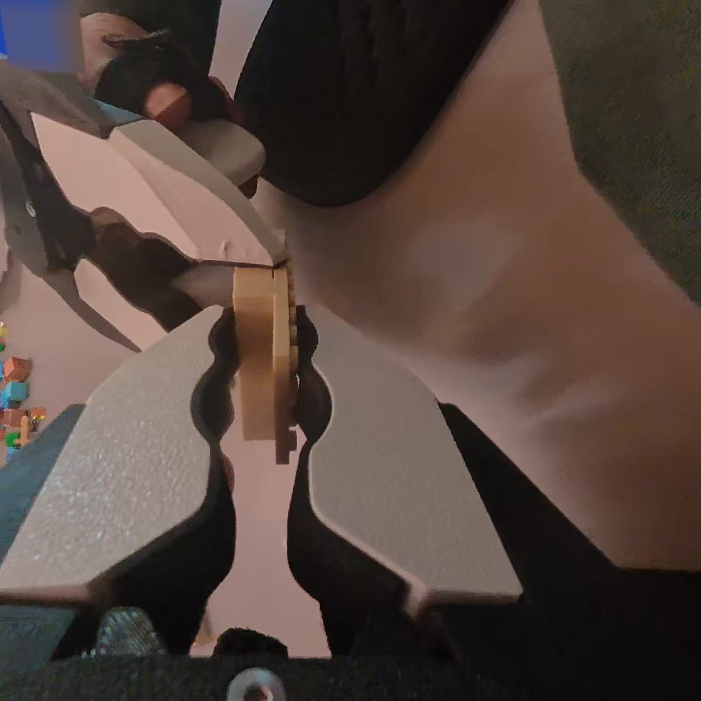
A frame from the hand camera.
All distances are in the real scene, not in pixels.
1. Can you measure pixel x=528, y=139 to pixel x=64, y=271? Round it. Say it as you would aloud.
Seven inches.
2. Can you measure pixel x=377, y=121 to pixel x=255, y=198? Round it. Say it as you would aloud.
Four inches.
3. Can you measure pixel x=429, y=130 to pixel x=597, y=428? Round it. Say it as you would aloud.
Five inches.
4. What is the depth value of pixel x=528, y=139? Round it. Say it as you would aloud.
Eight inches.
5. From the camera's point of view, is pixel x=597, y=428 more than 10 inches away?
No.
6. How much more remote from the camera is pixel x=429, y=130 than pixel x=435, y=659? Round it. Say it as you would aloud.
Six inches.
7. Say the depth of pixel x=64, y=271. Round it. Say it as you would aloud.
Seven inches.
